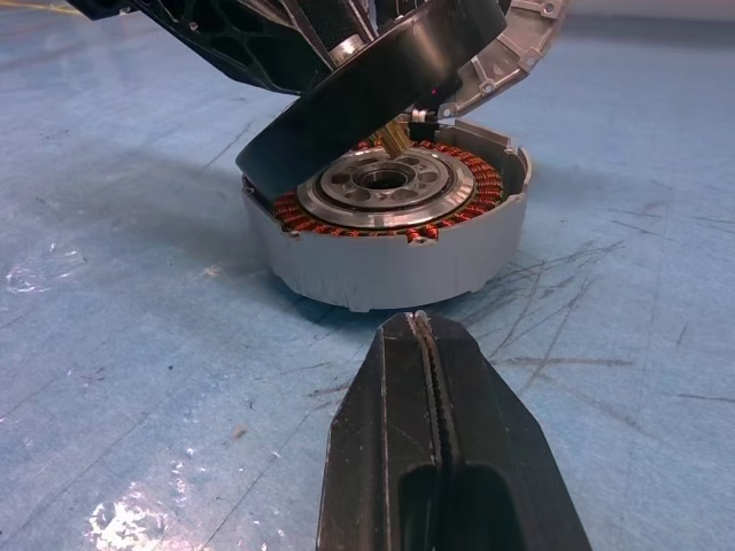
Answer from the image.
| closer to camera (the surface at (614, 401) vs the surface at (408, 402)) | surface at (408, 402) |
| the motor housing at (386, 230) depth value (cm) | 12.5 |
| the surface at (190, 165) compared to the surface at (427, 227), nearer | surface at (427, 227) |
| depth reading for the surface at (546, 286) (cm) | 15.6 |
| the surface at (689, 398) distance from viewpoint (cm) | 11.9 |
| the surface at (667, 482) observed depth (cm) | 10.3 |
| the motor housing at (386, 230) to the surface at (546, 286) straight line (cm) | 6.6 |
